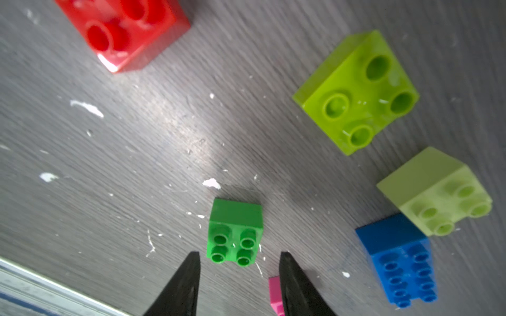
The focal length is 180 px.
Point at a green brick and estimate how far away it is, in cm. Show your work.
Pixel: (235, 227)
Edges: (208, 229), (261, 237)
Span in pixels = √((261 − 208)² + (237 − 229)²) = 54 px
Actual span ≈ 3.2 cm
Distance from the camera = focal length × actual span / span in pixels = 180 × 3.2 / 54 = 10.7 cm
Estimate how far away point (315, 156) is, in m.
0.10
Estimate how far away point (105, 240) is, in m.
0.14
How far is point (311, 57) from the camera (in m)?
0.08
